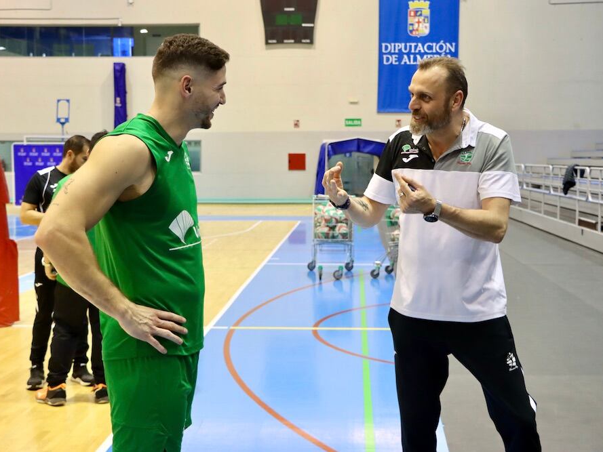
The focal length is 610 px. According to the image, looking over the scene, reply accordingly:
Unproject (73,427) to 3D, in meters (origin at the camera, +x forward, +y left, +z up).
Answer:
(3.94, 1.49, -1.32)

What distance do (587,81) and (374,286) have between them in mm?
15739

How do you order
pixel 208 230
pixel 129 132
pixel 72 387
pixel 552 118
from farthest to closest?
pixel 552 118 → pixel 208 230 → pixel 72 387 → pixel 129 132

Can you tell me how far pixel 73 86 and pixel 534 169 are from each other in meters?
16.0

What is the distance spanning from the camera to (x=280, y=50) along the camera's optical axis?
20.9 metres

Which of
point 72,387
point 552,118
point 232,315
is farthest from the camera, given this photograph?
point 552,118

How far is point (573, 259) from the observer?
9804mm

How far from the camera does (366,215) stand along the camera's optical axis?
274 centimetres

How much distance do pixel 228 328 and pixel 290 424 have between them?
2.43m

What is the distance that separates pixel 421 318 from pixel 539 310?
187 inches

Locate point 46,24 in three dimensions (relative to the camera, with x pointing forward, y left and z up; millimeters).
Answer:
(21422, 9036, 7161)

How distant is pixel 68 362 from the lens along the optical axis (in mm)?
4462

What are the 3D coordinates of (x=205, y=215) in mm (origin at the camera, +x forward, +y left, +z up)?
(17823, 2818, 320)

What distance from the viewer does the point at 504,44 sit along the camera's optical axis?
20277 millimetres

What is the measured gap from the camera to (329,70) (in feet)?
68.5

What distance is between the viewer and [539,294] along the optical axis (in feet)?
24.3

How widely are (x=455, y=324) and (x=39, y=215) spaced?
345 centimetres

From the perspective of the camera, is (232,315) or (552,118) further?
(552,118)

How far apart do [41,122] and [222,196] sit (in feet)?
22.9

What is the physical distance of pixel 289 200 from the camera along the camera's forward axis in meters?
21.8

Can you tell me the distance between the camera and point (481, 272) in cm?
241

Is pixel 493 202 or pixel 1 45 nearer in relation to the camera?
pixel 493 202

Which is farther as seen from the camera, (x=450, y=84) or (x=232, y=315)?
(x=232, y=315)
